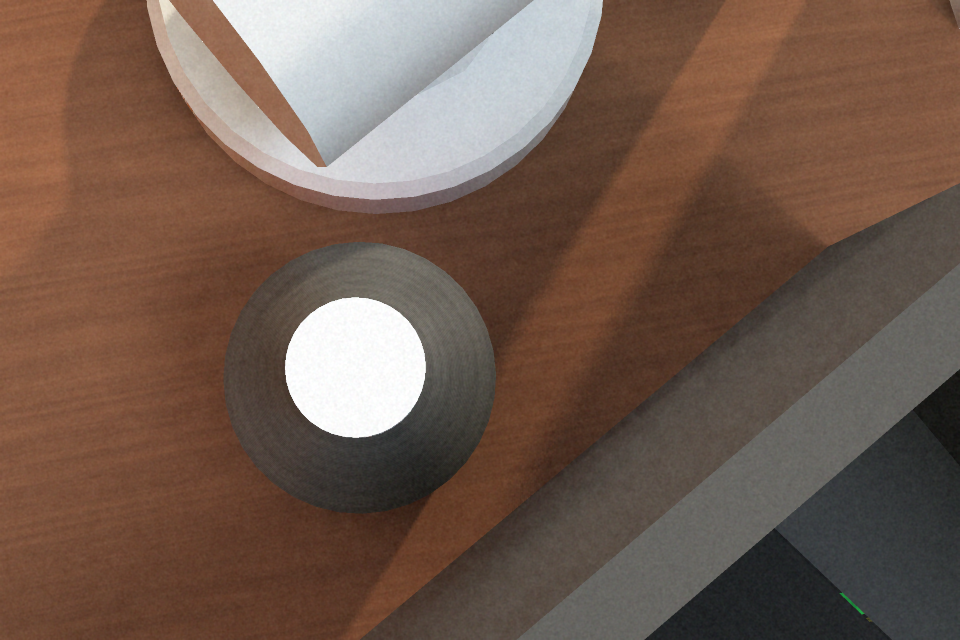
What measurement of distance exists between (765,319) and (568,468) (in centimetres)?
7.7

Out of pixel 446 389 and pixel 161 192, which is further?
pixel 161 192

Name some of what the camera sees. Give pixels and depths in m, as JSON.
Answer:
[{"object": "bottle", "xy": [359, 377], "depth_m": 0.338}]

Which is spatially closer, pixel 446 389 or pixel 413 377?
pixel 413 377

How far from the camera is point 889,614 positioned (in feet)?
1.562

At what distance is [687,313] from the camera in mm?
484

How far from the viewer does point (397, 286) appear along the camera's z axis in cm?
36.8

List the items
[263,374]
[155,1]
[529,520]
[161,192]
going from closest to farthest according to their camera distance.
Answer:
[263,374] < [529,520] < [155,1] < [161,192]

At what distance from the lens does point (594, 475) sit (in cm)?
39.3

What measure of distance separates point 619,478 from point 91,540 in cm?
19.1

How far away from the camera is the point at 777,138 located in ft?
1.607

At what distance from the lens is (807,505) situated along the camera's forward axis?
478 millimetres

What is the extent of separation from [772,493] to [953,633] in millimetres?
246

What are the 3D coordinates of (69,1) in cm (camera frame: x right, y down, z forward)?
(-12.5, -9.7, 48.2)

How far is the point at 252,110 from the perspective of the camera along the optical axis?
44.7cm

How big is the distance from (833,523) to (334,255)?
0.189 m

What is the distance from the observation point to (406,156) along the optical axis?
448 mm

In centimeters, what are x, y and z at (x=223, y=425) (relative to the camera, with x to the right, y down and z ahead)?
(-7.7, 3.2, 47.4)
